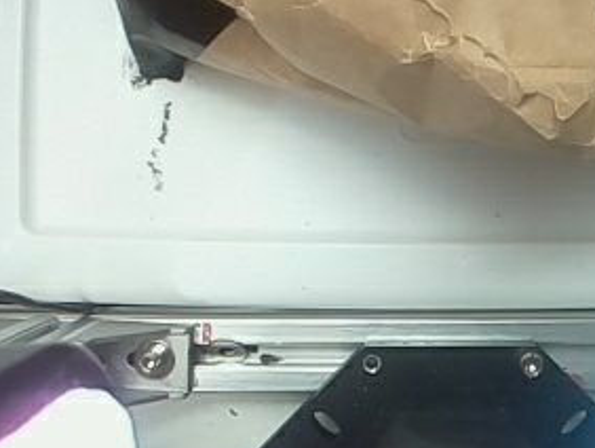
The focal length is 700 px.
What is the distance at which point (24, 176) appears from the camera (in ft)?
0.956

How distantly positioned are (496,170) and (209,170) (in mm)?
115

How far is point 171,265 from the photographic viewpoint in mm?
287

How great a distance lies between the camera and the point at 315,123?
279mm

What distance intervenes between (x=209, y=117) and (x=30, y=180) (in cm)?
7.9

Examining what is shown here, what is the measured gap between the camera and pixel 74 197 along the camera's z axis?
0.952 feet

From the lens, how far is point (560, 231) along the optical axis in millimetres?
273

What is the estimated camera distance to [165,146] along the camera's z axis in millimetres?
285

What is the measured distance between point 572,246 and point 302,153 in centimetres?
11.4

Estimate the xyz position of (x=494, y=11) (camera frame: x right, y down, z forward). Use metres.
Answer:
(0.079, -0.085, 0.269)

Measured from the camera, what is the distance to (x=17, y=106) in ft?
0.950

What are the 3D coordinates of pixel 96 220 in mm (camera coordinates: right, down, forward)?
(-82, -1, 290)

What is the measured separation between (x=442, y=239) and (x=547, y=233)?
0.042 meters

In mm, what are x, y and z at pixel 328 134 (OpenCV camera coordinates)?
(12, -36, 279)

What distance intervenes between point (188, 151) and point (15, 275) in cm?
8.7

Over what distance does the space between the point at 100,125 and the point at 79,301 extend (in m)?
0.072

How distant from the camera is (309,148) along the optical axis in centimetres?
28.0

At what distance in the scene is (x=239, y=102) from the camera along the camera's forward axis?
0.923 feet
